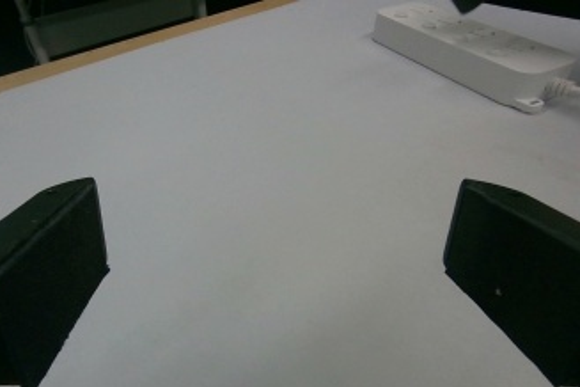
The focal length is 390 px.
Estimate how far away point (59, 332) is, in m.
0.076
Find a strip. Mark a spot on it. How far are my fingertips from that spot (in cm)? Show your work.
Where the fingertips would meet: at (281, 220), depth ≈ 11.2 cm
Strip: at (472, 48), depth ≈ 35.8 cm
Forward = object depth − fingertip depth = 35.8 − 11.2 = 24.6 cm
Right of the fingertips ≈ 20.2 cm
Down from the fingertips ≈ -15.6 cm
Straight-line distance = √(forward² + right² + down²) = √(24.6² + 20.2² + (-15.6)²) = 35.4 cm
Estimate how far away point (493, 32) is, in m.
0.383
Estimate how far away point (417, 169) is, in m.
0.285
